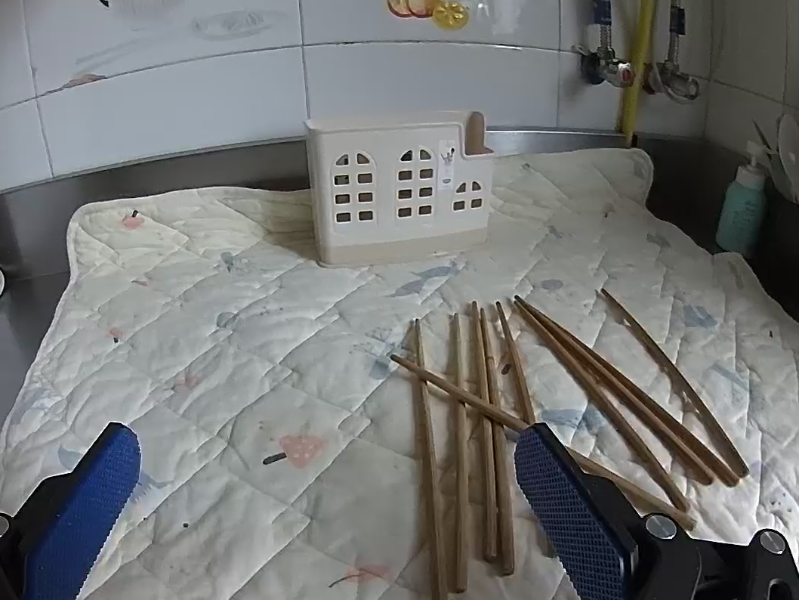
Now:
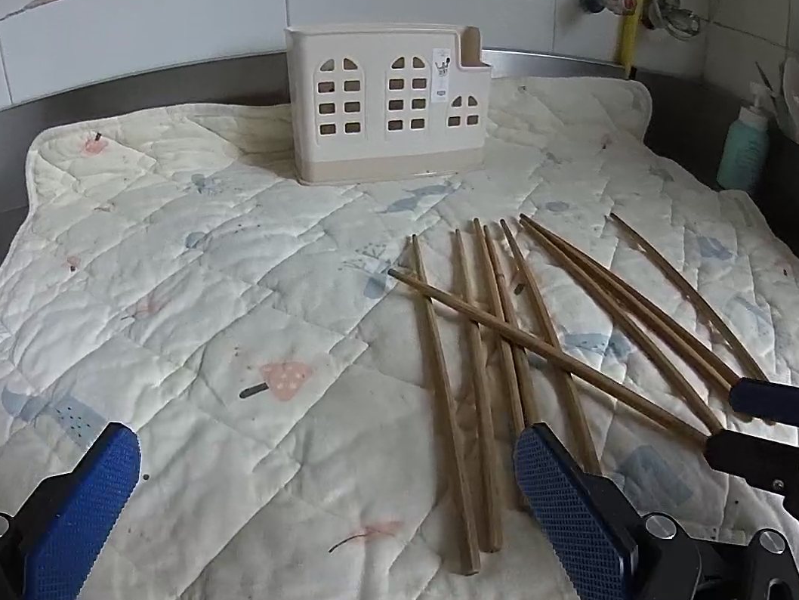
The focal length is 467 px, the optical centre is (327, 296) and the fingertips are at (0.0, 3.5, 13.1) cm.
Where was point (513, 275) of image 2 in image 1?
[502, 356]
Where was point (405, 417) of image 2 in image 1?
[397, 483]
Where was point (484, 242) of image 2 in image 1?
[479, 324]
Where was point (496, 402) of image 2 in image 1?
[474, 471]
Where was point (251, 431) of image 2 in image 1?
[272, 492]
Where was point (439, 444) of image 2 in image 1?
[422, 506]
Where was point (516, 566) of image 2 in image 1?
out of view
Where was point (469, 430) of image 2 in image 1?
[448, 494]
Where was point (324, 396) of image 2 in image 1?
[332, 464]
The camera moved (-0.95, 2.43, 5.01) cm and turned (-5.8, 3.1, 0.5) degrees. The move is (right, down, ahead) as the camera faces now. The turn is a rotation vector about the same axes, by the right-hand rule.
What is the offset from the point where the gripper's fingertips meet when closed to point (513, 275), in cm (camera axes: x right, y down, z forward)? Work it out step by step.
Match in image 1: (502, 356)
Lens distortion: small
Without the rotation = (502, 356) rotated by (5.8, -3.1, -0.5) degrees = (473, 306)
Parallax in x = 473 − 513 = -40 px
Pixels from centre = 473 − 327 = 146 px
Depth = (focal length × move right − pixels from centre × move ahead) / parallax = (467 × (-0.95) − 146 × 5.01) / (-40) = (-443.65 − 731.46) / (-40) = -1175.11 / (-40) = 29.4 cm
Right of the camera ≈ 12.5 cm
Down from the camera ≈ -1.4 cm
Offset = (right, down, depth) − fingertips = (12.5, -1.4, 29.4) − (0.0, 3.5, 13.1) = (12.5, -4.9, 16.3) cm
Between the fingers? no
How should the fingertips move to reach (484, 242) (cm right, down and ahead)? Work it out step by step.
Match in image 1: (479, 324)
Lens distortion: too large to triangulate
Depth by eye ≈ 32.1 cm
Right of the camera ≈ 11.3 cm
Down from the camera ≈ -3.9 cm
Offset = (right, down, depth) − fingertips = (11.3, -3.9, 32.1) − (0.0, 3.5, 13.1) = (11.3, -7.4, 19.0) cm
Between the fingers? no
